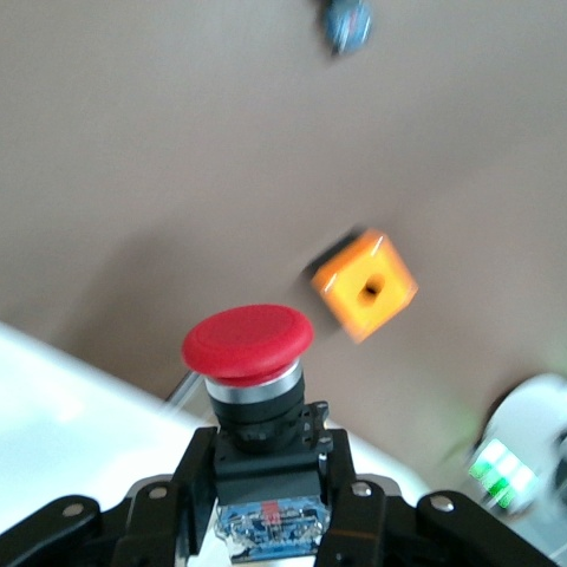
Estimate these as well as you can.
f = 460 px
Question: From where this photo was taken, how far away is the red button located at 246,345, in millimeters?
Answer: ~132mm

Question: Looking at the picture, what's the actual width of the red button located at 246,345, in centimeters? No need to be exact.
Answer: ~4cm

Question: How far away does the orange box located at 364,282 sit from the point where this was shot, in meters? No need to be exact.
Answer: ~0.46m

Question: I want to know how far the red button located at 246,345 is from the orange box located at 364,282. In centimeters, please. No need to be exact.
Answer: ~34cm

